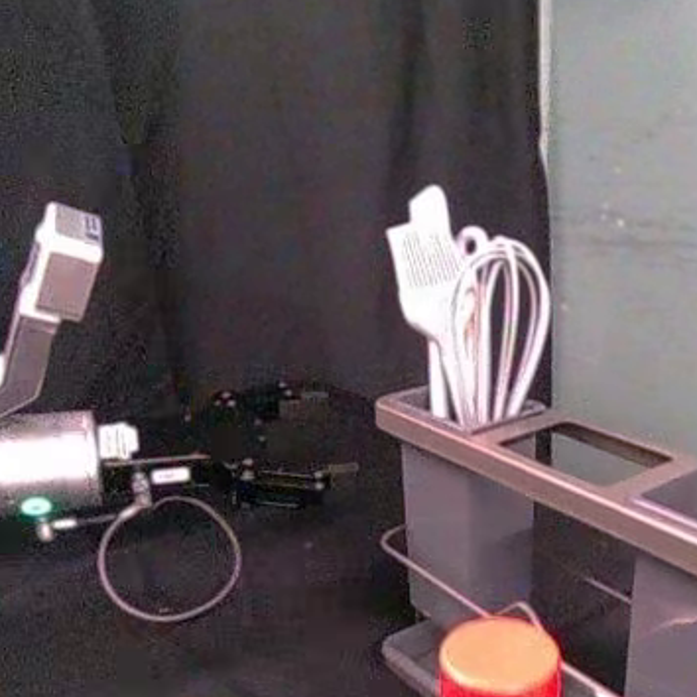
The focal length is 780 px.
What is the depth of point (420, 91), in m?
0.924
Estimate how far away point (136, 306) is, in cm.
84.9
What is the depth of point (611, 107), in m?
0.903
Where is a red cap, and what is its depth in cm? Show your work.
Location: (499, 664)
Endpoints: (442, 692), (560, 692)
Size in pixels = 560 − 442 = 118 px
Real size ≈ 2.8 cm
Depth = focal length × real size ÷ size in pixels = 780 × 2.8 ÷ 118 = 18.5 cm
